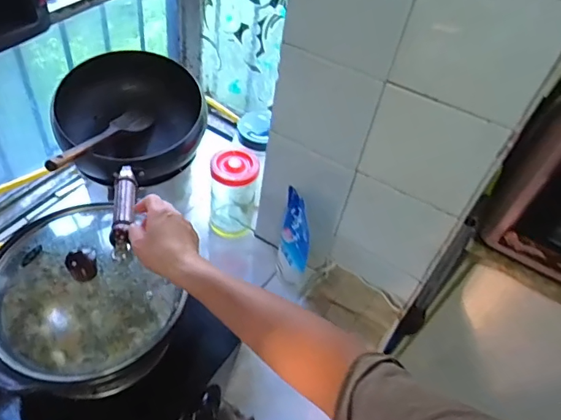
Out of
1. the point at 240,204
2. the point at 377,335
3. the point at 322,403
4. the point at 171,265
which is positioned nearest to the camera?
the point at 322,403

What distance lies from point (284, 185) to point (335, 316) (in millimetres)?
241

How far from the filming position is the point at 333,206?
763mm

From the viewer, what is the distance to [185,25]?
1.035 metres

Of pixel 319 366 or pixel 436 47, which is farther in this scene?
pixel 436 47

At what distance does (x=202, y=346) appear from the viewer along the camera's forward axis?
668mm

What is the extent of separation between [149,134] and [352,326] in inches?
20.29

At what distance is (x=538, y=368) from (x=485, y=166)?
0.595m

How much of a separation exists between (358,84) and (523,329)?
2.058 ft

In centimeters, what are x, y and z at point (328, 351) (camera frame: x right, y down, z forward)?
(4.4, 13.5, 45.8)

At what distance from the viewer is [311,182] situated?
2.482 ft

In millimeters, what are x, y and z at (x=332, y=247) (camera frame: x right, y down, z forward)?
(86, 63, 816)

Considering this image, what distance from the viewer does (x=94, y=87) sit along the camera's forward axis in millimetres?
834

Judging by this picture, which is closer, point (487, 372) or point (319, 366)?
point (319, 366)

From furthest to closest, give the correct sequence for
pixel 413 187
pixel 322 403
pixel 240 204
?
pixel 240 204 > pixel 413 187 > pixel 322 403

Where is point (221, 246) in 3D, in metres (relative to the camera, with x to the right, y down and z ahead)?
(-0.116, 0.070, 0.895)

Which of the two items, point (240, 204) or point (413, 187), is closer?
point (413, 187)

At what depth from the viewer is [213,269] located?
1.652ft

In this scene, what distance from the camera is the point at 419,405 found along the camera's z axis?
0.355 meters

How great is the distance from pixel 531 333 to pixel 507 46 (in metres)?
0.647

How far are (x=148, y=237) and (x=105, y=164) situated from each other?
11.35 inches

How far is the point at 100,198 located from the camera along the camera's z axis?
2.829 ft

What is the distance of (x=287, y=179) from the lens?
0.779 m
